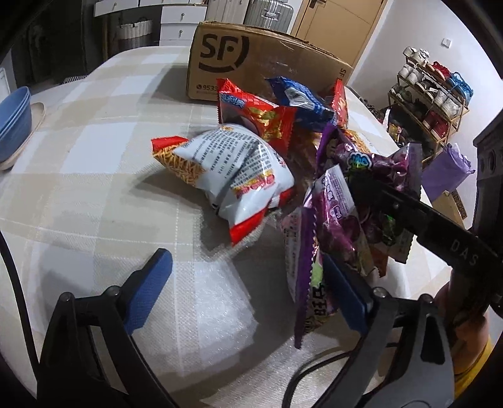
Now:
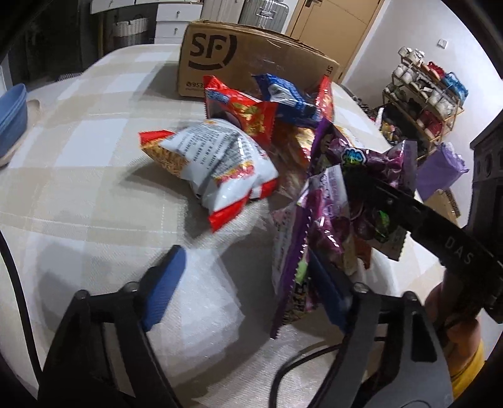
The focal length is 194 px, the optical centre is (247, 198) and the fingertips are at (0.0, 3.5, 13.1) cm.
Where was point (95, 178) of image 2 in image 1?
[103, 185]
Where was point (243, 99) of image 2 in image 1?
[259, 104]
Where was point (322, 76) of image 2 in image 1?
[335, 80]
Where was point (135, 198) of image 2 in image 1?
[146, 207]
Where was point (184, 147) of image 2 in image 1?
[201, 155]
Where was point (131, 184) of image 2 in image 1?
[142, 192]
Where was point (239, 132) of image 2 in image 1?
[257, 139]
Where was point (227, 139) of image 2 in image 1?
[246, 147]
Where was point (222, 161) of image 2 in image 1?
[241, 170]
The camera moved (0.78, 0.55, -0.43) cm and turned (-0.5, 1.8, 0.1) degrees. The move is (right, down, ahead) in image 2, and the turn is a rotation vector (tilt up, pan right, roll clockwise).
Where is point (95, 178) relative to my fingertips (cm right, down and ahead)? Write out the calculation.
Match in image 1: (103, 185)
Lens distortion: too large to triangulate
Depth ≈ 12.4 cm
Right of the camera ≈ -12.7 cm
Down from the camera ≈ -1.6 cm
From the fingertips = (right, down, depth) - fingertips = (-12.7, -1.6, 12.4) - (0.0, 3.5, 13.1) = (-12.7, -5.1, -0.7) cm
Is that point where the fingertips would close? no
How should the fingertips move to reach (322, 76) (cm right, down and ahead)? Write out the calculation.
Match in image 1: (335, 80)
Lens distortion: too large to triangulate
Depth ≈ 22.0 cm
Right of the camera ≈ 10.6 cm
Down from the camera ≈ -17.3 cm
From the fingertips = (right, down, depth) - fingertips = (10.6, -17.3, 22.0) - (0.0, 3.5, 13.1) = (10.6, -20.8, 8.9) cm
Is that point where the fingertips would close? no
